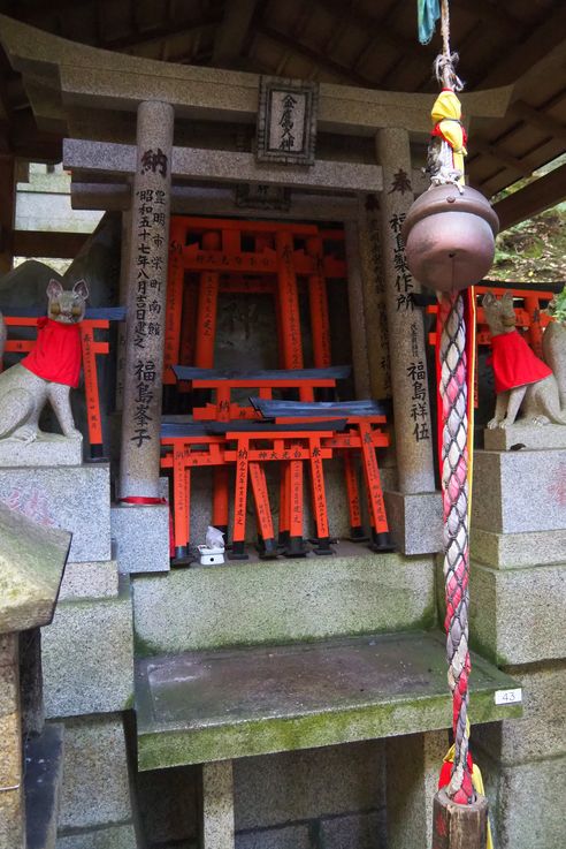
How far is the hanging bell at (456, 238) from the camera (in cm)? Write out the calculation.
Edges: (449, 183), (449, 293)
Real size ≈ 25.5 cm
Apparent size = 293 - 183 = 110 px
Focal length ≈ 610 px
Distance = focal length × real size / apparent size = 610 × 25.5 / 110 = 141.4 cm
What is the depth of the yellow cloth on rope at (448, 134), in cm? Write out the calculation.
Edges: (446, 89), (461, 184)
Real size ≈ 24.3 cm
Apparent size = √((461 - 446)² + (184 - 89)²) = 96 px
Distance = focal length × real size / apparent size = 610 × 24.3 / 96 = 154.4 cm
